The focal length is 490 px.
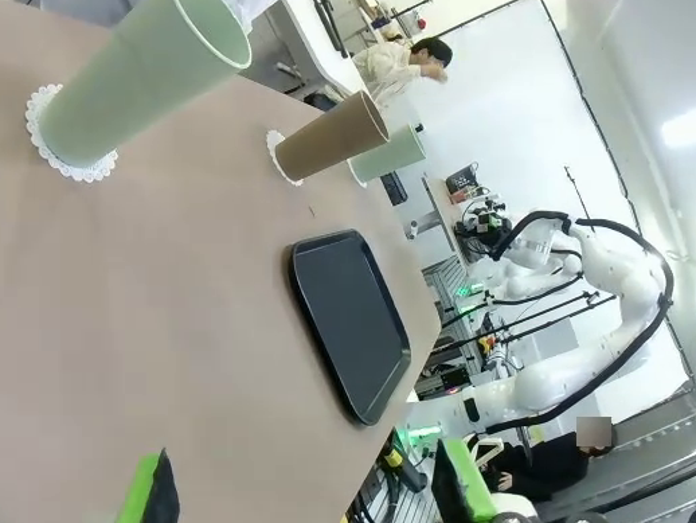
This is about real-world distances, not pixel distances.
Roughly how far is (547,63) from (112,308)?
3788 millimetres

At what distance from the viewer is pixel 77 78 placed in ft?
0.975

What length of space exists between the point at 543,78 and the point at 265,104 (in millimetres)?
3275

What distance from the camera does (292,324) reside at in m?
0.563

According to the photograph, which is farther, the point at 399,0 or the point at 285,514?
the point at 399,0

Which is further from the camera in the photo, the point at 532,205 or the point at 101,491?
the point at 532,205

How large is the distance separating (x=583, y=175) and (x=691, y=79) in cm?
123.5

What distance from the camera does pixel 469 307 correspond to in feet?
8.345

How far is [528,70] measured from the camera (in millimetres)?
3362

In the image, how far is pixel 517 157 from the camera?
351.4 centimetres

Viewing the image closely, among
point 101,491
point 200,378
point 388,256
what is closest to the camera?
point 101,491

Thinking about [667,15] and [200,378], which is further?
[667,15]

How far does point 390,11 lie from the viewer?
4.771 m

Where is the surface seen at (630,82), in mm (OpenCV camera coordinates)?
(2339, -1491, 3358)

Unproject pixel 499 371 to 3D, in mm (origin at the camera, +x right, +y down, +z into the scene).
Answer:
(890, 632, 2706)

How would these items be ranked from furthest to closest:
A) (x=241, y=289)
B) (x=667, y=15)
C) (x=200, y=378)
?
1. (x=667, y=15)
2. (x=241, y=289)
3. (x=200, y=378)

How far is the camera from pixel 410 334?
97.3 cm

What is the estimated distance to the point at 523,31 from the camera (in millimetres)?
3289

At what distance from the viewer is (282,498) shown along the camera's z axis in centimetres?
41.2

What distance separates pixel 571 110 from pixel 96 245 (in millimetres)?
3782

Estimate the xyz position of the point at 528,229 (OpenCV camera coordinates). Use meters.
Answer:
(0.494, -0.092, 1.271)

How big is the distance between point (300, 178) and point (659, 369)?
3.804 metres

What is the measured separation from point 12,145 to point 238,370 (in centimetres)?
27.8
